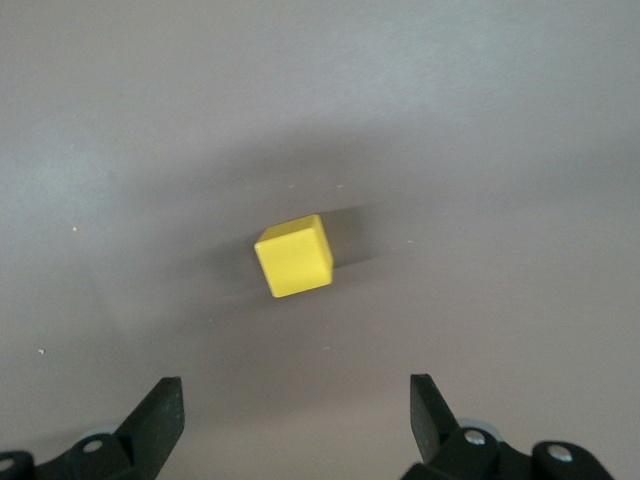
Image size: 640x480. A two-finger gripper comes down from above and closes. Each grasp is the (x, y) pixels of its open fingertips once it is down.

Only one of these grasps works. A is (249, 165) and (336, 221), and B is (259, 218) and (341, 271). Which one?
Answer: B

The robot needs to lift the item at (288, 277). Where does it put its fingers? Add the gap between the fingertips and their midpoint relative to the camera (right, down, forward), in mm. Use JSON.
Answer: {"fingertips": [[286, 204], [311, 293]], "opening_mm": 85, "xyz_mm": [-20, 8, 339]}

